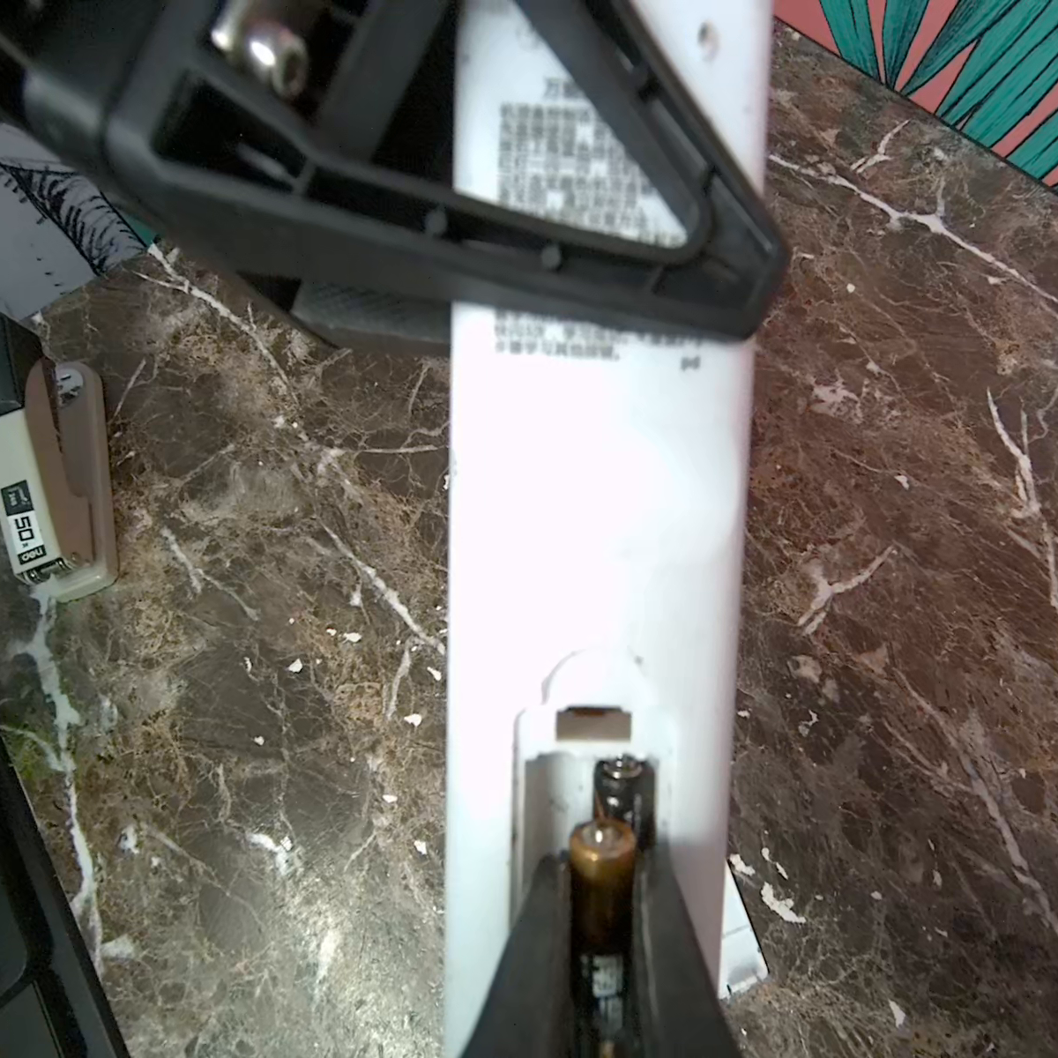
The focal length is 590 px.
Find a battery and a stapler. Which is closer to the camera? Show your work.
Battery: pixel (622, 780), depth ≈ 9.3 cm
Stapler: pixel (34, 402), depth ≈ 32.3 cm
Comparison: 9.3 < 32.3
Answer: battery
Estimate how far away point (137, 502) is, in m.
0.347
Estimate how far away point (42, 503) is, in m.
0.304
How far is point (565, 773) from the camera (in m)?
0.095
